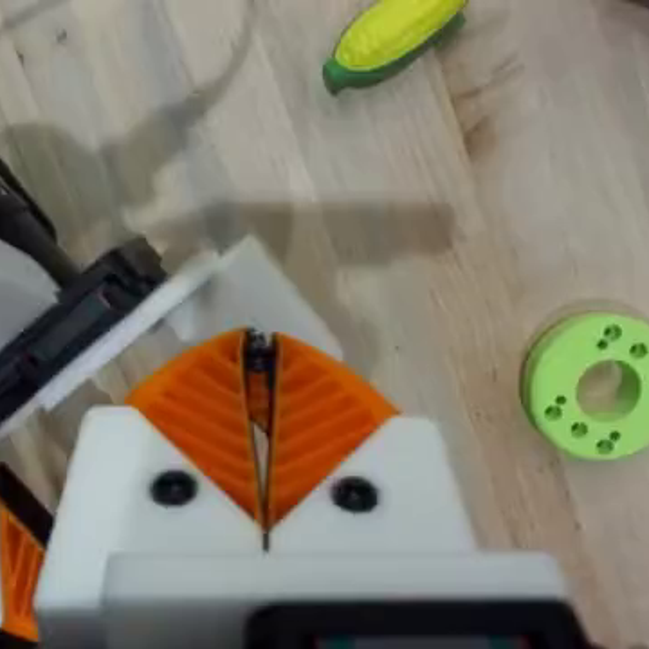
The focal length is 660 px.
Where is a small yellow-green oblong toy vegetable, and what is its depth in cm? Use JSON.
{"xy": [370, 51], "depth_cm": 35.0}
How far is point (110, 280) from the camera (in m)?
0.209
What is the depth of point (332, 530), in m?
0.111
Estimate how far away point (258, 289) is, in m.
0.217
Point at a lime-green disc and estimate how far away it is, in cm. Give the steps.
Position in the image: (597, 343)
Edges: (601, 312), (601, 458)
Apparent size = 458 - 312 = 146 px
True size ≈ 8.9 cm
Distance = focal length * true size / apparent size = 660 * 8.9 / 146 = 40.2 cm
